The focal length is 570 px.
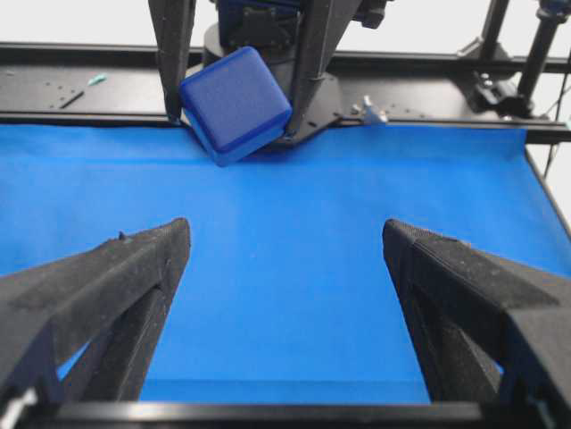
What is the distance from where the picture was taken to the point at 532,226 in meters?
0.565

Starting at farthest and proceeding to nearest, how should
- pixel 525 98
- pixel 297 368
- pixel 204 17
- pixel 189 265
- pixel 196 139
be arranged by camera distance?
pixel 204 17
pixel 525 98
pixel 196 139
pixel 189 265
pixel 297 368

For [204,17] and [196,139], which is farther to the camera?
[204,17]

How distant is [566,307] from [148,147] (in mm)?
572

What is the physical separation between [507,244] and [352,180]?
0.545 feet

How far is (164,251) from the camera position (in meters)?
0.143

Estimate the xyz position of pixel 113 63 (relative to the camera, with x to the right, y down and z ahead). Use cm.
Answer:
(-22.1, -20.1, 77.3)

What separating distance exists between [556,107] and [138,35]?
0.588m

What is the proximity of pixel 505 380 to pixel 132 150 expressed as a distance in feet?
1.878

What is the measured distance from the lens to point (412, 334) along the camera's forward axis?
13.9 cm

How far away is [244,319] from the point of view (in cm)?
46.6

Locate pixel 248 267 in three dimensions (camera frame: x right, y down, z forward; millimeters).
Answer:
(-24, 51, 508)

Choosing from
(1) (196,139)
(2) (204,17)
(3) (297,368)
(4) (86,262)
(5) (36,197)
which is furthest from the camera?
(2) (204,17)

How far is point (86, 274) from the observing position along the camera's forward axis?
0.111 m

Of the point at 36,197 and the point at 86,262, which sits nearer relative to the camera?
the point at 86,262

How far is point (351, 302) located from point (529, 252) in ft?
0.616

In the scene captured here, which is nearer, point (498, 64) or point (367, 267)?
point (367, 267)

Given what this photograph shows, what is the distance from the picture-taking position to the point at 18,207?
0.552 metres

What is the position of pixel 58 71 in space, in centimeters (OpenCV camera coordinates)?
(-28.9, -18.5, 75.3)

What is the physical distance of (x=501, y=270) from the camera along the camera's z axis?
0.111 m

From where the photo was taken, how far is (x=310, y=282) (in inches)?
19.63

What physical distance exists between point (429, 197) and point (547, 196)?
12.7 cm

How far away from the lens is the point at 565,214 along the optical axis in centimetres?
57.8
